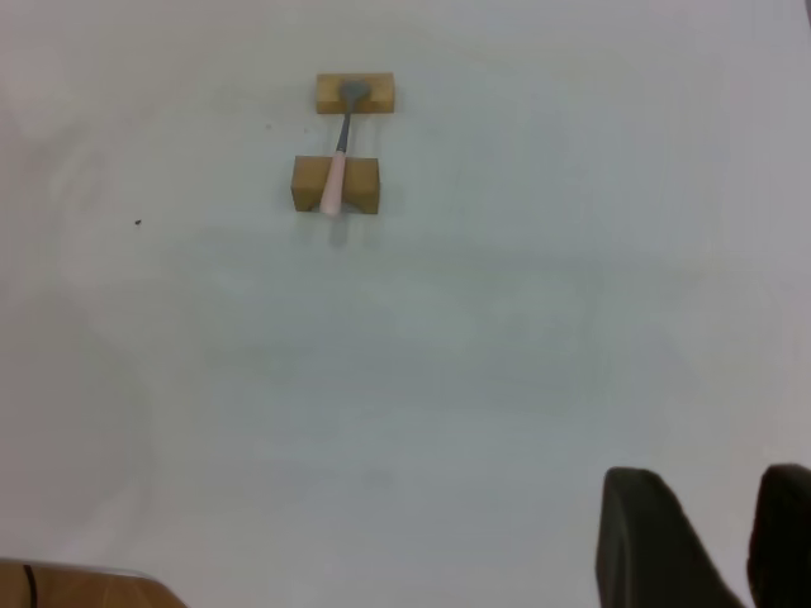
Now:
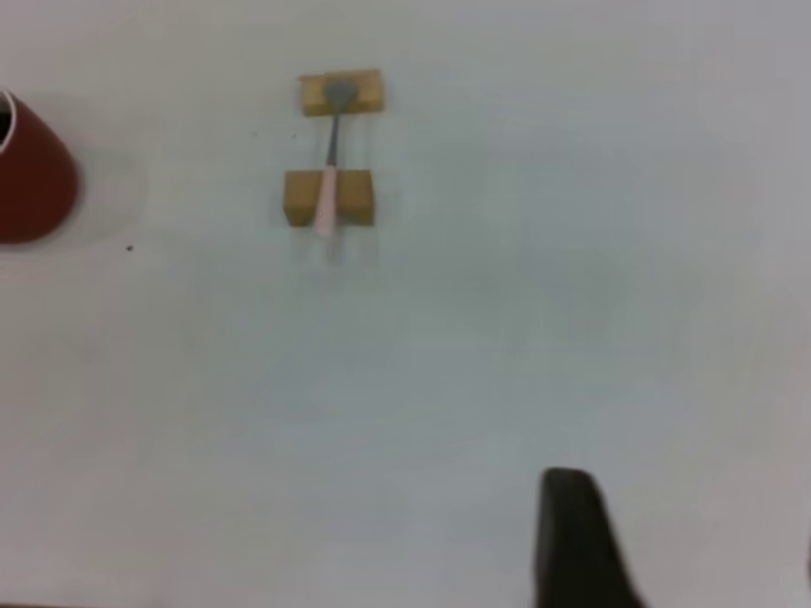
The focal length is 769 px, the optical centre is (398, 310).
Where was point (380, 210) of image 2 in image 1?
[385, 201]
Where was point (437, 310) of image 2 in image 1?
[436, 297]
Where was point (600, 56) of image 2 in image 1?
[604, 77]
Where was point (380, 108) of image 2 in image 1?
[391, 110]
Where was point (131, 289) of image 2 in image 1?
[133, 259]
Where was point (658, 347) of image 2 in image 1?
[653, 344]
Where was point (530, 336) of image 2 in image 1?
[526, 326]
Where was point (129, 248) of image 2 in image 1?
[137, 222]
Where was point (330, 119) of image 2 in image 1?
[341, 116]
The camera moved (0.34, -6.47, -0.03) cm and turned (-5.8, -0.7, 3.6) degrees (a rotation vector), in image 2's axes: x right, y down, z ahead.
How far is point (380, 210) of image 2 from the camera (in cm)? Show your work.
In image 1: (385, 201)
Lens distortion: small
Without the rotation = (385, 201) rotated by (5.8, 0.7, -3.6) degrees = (385, 121)
Parallax in y = 121 - 210 = -89 px
Pixels from centre = 121 - 310 = -189 px
Depth = (focal length * move down - pixels from centre * move ahead) / parallax = (769 * (-6.47) - (-189) * (-0.03)) / (-89) = (-4975.43 - 5.67) / (-89) = -4981.1 / (-89) = 56.0 cm
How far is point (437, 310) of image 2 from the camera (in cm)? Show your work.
In image 1: (436, 297)
Lens distortion: small
Without the rotation = (436, 297) rotated by (5.8, 0.7, -3.6) degrees = (442, 216)
Parallax in y = 216 - 310 = -94 px
Pixels from centre = 216 - 310 = -94 px
Depth = (focal length * move down - pixels from centre * move ahead) / parallax = (769 * (-6.47) - (-94) * (-0.03)) / (-94) = (-4975.43 - 2.82) / (-94) = -4978.25 / (-94) = 53.0 cm
